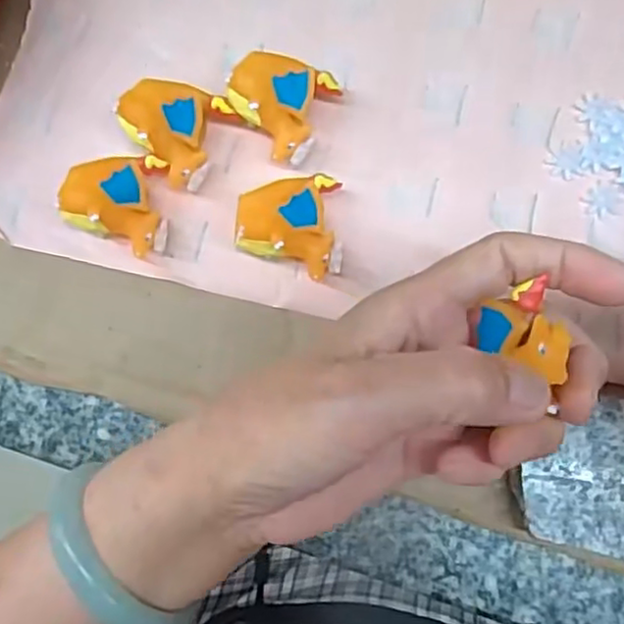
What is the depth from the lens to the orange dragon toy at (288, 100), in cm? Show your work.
Edge pixels: (226, 86), (312, 136)
Real size parallel to the image plane ≈ 4.3 cm
Size in the image = sqrt((312 - 226)^2 + (136 - 86)^2) = 99 px
Focal length ≈ 660 px
Depth = focal length * real size / size in the image = 660 * 4.3 / 99 = 28.7 cm
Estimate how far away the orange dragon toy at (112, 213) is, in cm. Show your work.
Edge pixels: (59, 212), (159, 213)
Real size parallel to the image plane ≈ 4.2 cm
Size in the image = sqrt((159 - 59)^2 + (213 - 212)^2) = 100 px
Depth = focal length * real size / size in the image = 660 * 4.2 / 100 = 27.7 cm
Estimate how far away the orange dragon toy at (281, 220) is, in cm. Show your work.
Edge pixels: (234, 233), (334, 234)
Real size parallel to the image plane ≈ 4.1 cm
Size in the image = sqrt((334 - 234)^2 + (234 - 233)^2) = 100 px
Depth = focal length * real size / size in the image = 660 * 4.1 / 100 = 27.1 cm
